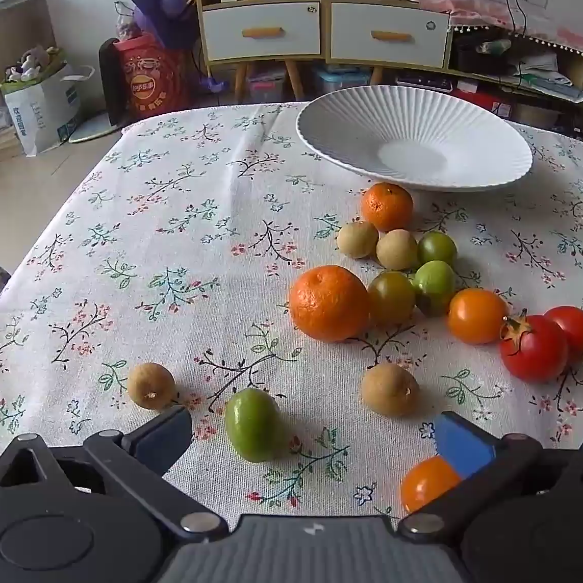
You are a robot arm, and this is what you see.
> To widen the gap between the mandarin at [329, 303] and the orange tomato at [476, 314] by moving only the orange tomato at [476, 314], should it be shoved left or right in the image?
Right.
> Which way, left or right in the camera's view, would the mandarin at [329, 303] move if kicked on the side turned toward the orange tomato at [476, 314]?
Left.
